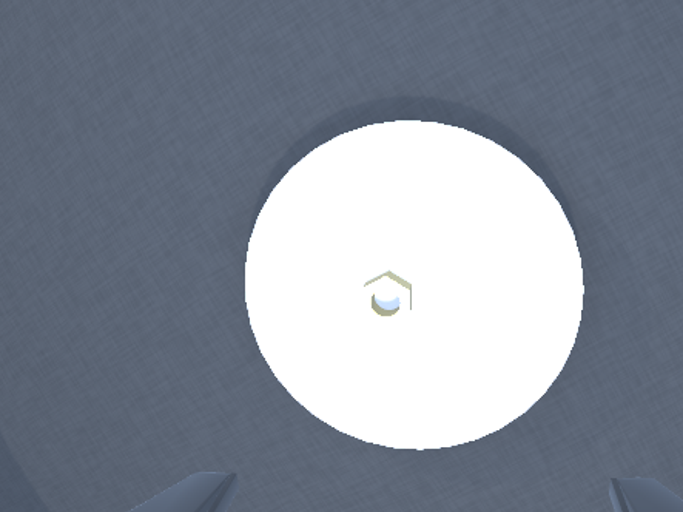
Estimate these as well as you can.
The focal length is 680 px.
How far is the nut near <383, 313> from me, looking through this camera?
37.1 cm
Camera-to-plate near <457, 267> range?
36.6 cm
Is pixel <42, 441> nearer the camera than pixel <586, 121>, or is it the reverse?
Pixel <586, 121>
